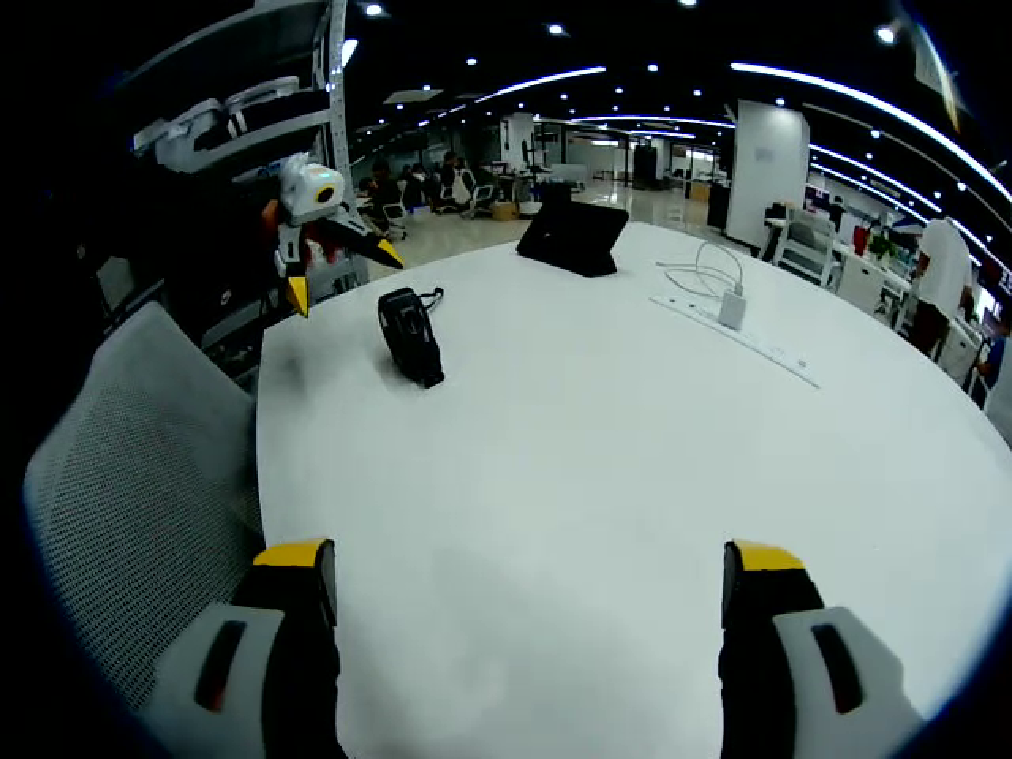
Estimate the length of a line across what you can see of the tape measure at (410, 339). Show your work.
Physical span ≈ 9.9 cm
Edge pixels: (410, 288), (411, 380)
Span in pixels = √((411 - 410)² + (380 - 288)²) = 92 px
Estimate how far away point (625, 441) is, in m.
0.278
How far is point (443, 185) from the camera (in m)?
4.773
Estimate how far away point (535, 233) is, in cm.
67.7
